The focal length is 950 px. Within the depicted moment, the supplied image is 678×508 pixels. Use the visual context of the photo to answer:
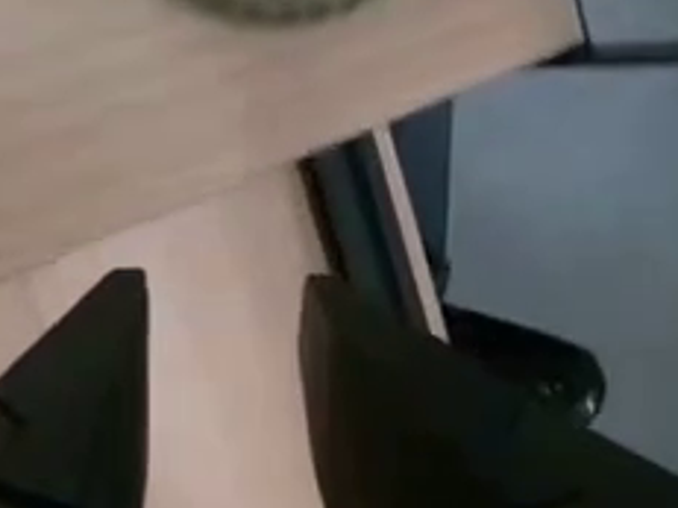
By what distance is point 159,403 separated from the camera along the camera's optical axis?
310mm

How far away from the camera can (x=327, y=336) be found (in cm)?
9.6

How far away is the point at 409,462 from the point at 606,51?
4.90 inches

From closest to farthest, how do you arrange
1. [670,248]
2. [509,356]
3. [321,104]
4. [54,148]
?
[54,148] < [321,104] < [509,356] < [670,248]

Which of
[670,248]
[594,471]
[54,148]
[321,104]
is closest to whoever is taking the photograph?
[594,471]

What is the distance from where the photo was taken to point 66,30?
0.138 meters

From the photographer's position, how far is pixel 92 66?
14.1 centimetres

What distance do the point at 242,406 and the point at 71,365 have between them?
25.2 centimetres

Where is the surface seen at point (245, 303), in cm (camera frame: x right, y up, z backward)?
(-3.2, -1.6, -32.0)

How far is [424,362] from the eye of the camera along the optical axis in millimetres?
85

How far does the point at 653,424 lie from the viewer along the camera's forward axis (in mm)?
1720

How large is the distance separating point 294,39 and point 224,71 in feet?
0.045

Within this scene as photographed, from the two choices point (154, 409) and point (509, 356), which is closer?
point (154, 409)

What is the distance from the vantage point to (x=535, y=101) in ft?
4.959

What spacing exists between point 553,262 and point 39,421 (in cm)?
154.0

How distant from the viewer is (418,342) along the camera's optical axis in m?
0.090

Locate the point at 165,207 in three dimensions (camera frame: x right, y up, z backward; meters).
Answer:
(-0.028, 0.007, -0.150)

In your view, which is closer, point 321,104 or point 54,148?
point 54,148

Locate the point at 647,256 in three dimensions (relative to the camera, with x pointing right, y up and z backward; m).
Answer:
(0.482, 0.001, -1.664)

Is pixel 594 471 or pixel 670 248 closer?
pixel 594 471

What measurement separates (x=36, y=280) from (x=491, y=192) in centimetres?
125.1

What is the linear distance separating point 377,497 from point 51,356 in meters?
0.030

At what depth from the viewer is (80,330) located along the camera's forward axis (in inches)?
3.33
